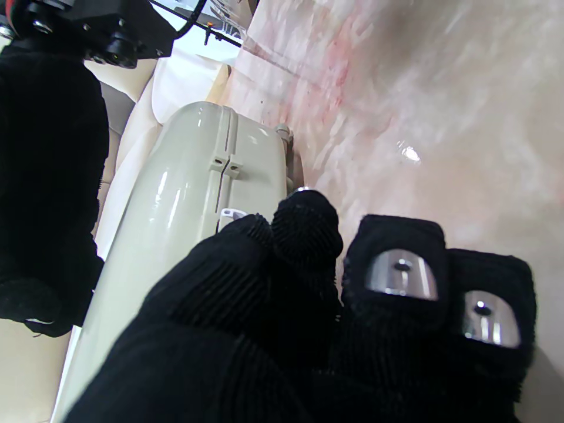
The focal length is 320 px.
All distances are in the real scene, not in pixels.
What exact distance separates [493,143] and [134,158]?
0.70 metres

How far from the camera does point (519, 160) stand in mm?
111

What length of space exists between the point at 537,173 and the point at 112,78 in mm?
936

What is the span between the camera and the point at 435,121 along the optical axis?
0.15 m

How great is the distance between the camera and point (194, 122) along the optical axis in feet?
0.68

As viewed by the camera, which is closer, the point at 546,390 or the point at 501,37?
the point at 546,390

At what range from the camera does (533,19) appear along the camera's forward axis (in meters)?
0.12

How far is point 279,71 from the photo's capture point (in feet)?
1.34

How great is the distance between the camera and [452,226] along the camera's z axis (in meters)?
0.13

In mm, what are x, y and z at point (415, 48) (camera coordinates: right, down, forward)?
(74, -90, 179)

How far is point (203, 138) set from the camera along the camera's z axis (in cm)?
20.2

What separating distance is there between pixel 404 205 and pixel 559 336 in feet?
0.25

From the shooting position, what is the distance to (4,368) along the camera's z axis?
1.308ft

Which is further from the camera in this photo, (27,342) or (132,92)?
(132,92)

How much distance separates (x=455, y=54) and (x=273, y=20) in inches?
18.24

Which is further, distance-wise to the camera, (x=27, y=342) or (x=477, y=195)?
(x=27, y=342)

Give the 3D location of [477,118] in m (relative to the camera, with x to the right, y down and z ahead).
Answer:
(0.079, -0.038, 0.131)
